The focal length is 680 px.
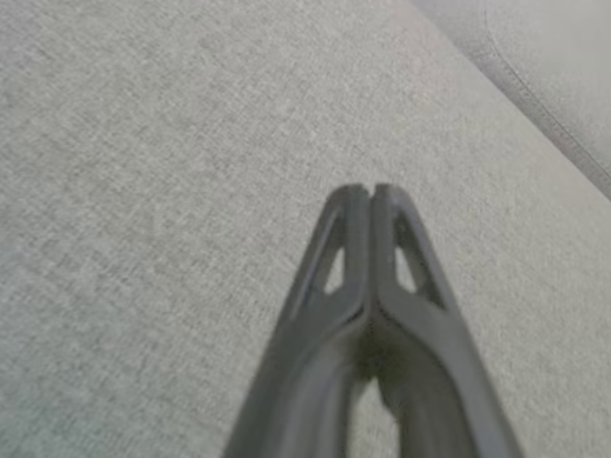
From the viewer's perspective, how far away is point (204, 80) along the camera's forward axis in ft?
0.694

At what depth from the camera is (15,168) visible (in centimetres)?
15.8

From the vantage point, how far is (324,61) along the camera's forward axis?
0.871 ft

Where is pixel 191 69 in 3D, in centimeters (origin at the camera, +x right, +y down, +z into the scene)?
(-3.6, -5.0, 21.0)

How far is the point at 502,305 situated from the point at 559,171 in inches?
6.53

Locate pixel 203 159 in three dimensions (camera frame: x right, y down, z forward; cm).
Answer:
(-2.9, -2.0, 19.4)

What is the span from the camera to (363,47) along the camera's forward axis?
29.6cm

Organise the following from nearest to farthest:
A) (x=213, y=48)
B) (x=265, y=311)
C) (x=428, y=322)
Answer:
(x=428, y=322), (x=265, y=311), (x=213, y=48)

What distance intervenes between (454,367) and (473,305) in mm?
178

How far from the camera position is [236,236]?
18.8 cm

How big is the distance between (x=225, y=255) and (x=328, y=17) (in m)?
0.150

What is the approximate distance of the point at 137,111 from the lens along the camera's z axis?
0.188 metres

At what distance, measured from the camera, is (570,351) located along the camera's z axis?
0.268 meters

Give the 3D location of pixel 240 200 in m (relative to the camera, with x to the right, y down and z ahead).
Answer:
(-0.018, -0.008, 0.195)

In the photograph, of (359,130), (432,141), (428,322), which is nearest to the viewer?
(428,322)

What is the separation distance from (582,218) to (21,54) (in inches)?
11.73

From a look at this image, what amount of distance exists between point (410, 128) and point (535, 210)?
8.6 cm

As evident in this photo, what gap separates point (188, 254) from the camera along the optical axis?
0.576 ft

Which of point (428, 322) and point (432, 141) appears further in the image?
point (432, 141)

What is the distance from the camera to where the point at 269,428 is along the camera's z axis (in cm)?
6.5

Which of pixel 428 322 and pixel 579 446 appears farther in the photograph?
pixel 579 446

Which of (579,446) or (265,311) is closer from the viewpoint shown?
(265,311)

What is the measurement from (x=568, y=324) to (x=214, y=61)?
0.179 meters
